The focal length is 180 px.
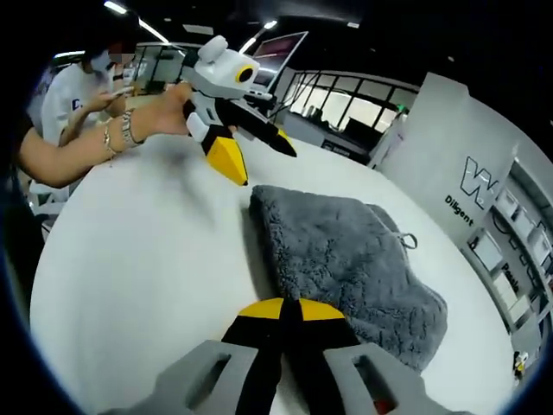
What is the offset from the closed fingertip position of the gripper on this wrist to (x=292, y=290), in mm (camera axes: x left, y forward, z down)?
(7, -7, -2)

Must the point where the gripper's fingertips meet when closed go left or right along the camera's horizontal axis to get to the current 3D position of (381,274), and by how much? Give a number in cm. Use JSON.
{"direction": "right", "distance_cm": 7.3}

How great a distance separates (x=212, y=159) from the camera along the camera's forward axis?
0.154 meters

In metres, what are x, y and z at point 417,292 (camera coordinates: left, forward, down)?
(-0.127, 0.130, 0.075)

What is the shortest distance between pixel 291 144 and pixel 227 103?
118 millimetres

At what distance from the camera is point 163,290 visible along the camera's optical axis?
0.335 feet

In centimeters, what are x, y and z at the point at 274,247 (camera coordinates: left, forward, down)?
(0.9, 14.5, 2.6)

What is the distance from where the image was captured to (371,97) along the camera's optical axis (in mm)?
3179

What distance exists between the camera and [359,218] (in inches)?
7.75

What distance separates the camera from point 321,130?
213.9cm

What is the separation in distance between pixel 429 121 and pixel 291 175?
277.7 centimetres

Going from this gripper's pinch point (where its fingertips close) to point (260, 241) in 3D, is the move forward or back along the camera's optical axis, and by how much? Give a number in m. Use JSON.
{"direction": "forward", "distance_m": 0.055}

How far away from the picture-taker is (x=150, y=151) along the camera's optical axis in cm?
23.5

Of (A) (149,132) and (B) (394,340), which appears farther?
(A) (149,132)

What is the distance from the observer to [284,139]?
262 millimetres

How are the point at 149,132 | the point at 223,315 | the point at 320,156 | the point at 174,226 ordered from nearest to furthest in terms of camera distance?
1. the point at 223,315
2. the point at 174,226
3. the point at 149,132
4. the point at 320,156

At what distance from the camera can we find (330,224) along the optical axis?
0.174 metres

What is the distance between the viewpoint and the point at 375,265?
147mm

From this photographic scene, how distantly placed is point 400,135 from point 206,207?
2.820m

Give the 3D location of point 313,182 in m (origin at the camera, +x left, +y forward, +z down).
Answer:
(-0.057, 0.373, -0.066)

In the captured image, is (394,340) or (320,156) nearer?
(394,340)

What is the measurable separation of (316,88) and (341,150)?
3.865m

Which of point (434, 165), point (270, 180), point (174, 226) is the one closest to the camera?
point (174, 226)

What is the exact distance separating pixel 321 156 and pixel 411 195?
223.9 cm

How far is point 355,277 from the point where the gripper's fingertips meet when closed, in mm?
45

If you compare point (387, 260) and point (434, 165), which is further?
point (434, 165)

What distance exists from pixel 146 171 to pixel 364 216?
29.1 centimetres
